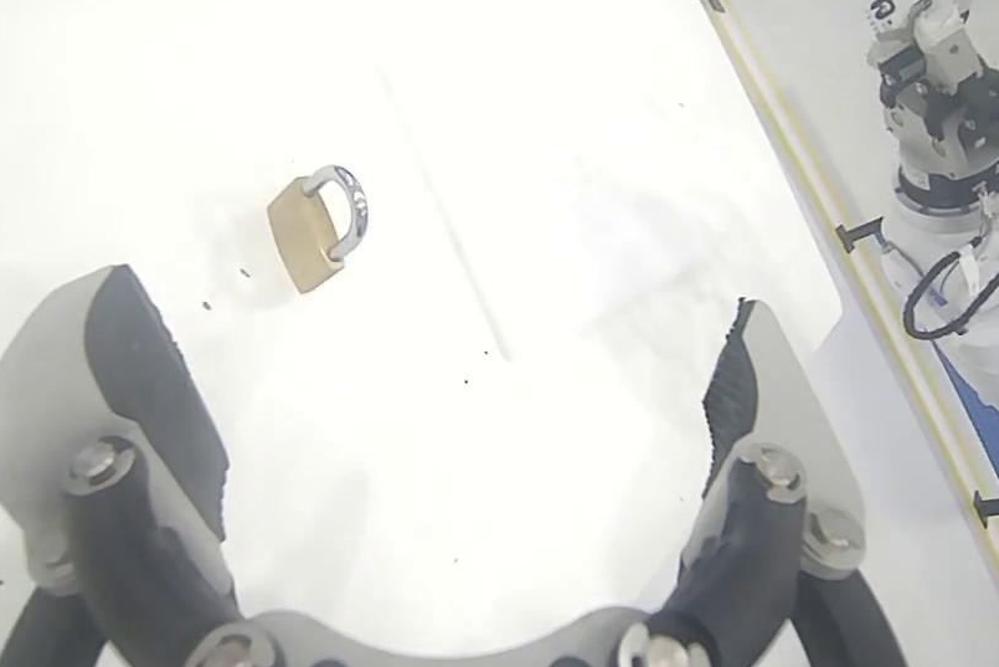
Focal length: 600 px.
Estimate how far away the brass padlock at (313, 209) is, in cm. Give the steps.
Actual span ~ 4.2 cm
Endpoints: (298, 177), (342, 266)
Span in the image = sqrt((342 - 298)**2 + (266 - 177)**2) = 99 px
Depth = focal length * actual span / span in the image = 600 * 4.2 / 99 = 25.5 cm
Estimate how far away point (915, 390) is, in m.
2.940
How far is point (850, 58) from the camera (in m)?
2.738
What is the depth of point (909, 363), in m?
2.943
